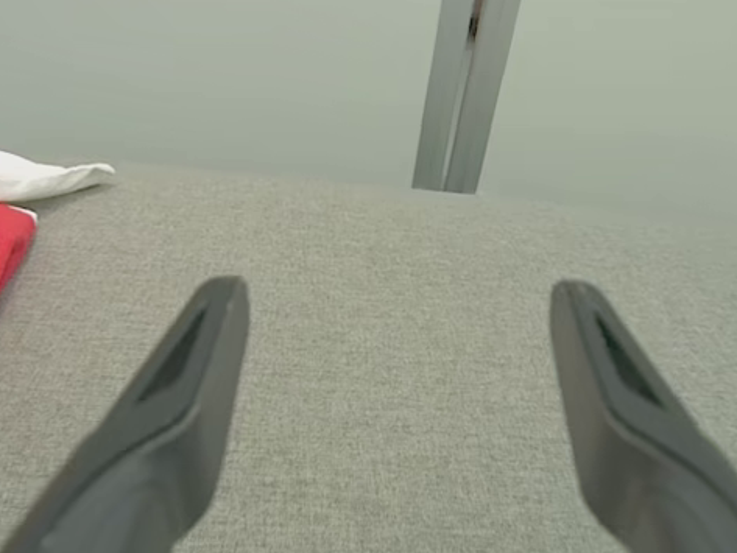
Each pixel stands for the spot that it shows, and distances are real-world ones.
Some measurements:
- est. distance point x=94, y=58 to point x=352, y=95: 27cm
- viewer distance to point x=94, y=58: 77cm
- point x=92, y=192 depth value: 46cm
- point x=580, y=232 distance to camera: 49cm
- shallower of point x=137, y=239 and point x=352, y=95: point x=137, y=239
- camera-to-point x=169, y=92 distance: 79cm
